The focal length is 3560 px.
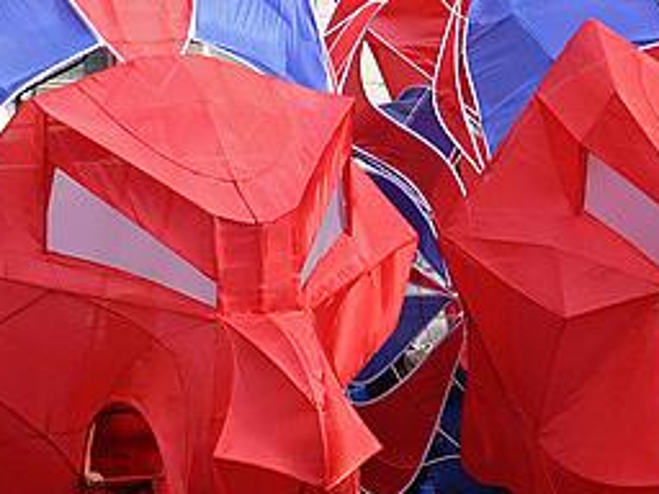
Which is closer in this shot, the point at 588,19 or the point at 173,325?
the point at 173,325

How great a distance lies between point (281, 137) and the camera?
12412 millimetres

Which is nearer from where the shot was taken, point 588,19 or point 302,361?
point 302,361

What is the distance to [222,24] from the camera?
42.7ft

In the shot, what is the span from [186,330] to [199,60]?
120cm

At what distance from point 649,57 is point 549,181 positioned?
709 mm

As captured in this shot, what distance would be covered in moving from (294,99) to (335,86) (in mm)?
1474

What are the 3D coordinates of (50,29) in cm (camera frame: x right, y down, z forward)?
(-100, -78, 1274)

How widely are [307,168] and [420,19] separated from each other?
393 centimetres

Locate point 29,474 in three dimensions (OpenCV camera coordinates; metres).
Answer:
(-1.02, 0.77, 12.09)

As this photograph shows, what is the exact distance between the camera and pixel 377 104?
1593 centimetres

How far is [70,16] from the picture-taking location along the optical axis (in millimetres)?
12800

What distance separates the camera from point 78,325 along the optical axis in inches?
470

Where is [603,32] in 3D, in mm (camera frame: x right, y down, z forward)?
(1019, -799, 13245)

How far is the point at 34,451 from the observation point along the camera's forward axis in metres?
12.0

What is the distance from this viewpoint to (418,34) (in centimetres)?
1608

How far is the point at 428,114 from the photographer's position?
602 inches

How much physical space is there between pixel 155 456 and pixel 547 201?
5.92 ft

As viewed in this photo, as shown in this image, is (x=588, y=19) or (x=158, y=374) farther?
(x=588, y=19)

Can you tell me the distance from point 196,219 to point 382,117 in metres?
3.50

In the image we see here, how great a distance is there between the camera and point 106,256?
12.0 m
